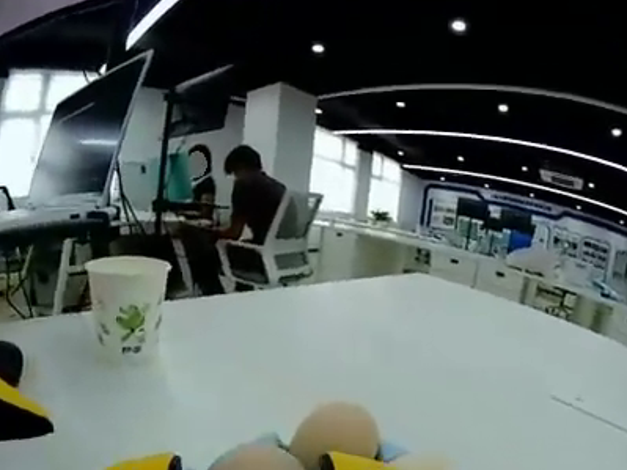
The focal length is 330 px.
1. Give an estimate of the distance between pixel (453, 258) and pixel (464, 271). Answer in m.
Straight line: 0.142 meters.
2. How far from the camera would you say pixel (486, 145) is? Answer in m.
I'd say 5.360 meters.
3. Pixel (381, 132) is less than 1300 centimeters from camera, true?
yes
